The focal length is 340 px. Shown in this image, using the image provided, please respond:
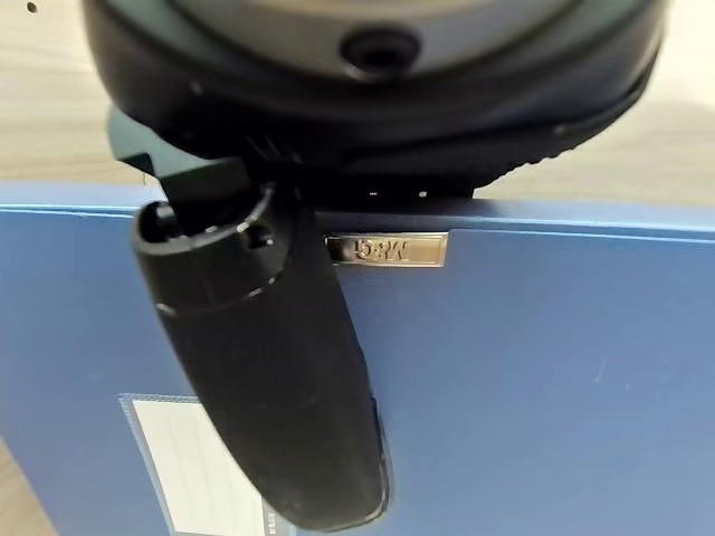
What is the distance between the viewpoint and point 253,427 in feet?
0.237

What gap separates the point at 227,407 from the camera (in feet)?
0.230

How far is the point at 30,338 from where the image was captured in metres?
0.115

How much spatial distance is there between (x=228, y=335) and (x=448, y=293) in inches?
2.17

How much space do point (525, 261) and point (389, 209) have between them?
0.039m

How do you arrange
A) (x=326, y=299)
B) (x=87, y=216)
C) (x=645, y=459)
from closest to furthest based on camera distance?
(x=326, y=299), (x=87, y=216), (x=645, y=459)

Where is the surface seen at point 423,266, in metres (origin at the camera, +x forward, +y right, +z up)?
(0.086, 0.017, 0.003)

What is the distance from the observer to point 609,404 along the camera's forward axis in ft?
0.327

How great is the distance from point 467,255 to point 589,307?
0.119ft

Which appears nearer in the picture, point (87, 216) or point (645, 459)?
point (87, 216)

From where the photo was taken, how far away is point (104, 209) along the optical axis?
0.088 metres

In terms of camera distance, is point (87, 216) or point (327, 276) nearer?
point (327, 276)

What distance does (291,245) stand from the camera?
60 millimetres

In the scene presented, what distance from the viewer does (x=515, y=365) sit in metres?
0.098

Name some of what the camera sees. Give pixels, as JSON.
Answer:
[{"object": "blue folder", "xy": [536, 381]}]

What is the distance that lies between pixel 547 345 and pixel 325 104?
85 mm

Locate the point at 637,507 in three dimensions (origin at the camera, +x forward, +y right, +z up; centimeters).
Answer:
(12.2, 10.3, -8.4)

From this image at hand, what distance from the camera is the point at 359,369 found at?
0.078 m
